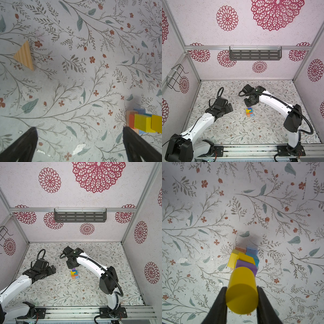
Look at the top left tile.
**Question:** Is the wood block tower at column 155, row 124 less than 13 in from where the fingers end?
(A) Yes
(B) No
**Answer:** A

